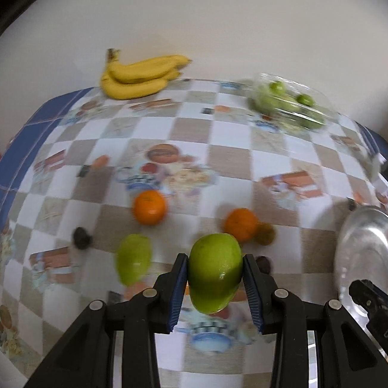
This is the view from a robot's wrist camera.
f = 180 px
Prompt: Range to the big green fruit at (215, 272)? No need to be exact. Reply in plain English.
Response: The distance from the camera to the big green fruit at (215, 272) is 9 centimeters.

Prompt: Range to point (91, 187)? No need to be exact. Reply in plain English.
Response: The distance from the camera to point (91, 187) is 24 centimeters.

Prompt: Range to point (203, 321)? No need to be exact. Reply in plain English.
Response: The distance from the camera to point (203, 321) is 16 centimeters.

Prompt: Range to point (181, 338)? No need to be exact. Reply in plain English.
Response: The distance from the camera to point (181, 338) is 15 centimeters.

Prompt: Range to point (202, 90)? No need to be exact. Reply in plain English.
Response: The distance from the camera to point (202, 90) is 38 centimeters.

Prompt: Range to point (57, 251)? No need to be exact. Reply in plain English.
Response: The distance from the camera to point (57, 251) is 19 centimeters.

